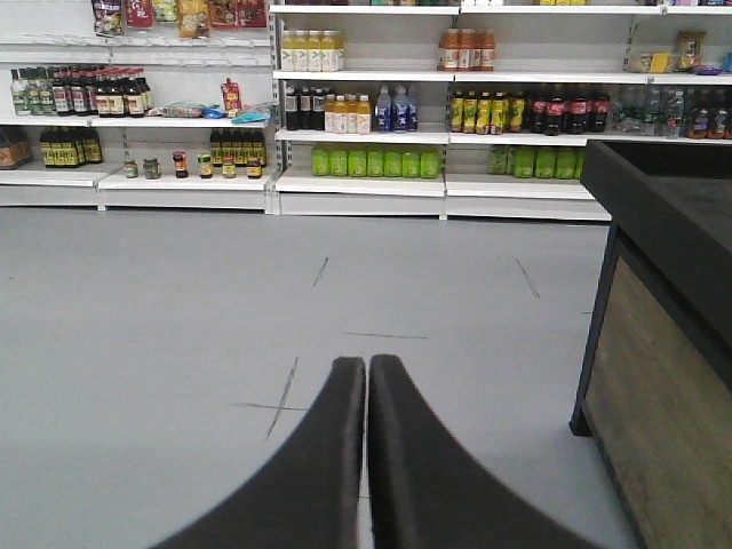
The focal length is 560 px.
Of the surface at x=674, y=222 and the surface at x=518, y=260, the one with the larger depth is the surface at x=518, y=260.
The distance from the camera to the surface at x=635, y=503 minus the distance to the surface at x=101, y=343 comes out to -0.76 meters.
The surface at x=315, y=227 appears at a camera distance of 2.81 meters.
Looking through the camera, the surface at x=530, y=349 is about 1.82 meters away.
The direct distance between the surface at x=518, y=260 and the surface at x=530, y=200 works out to 0.50 meters.
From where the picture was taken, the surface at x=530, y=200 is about 2.84 meters away.
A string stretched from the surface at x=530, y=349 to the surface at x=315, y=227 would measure 1.33 meters.
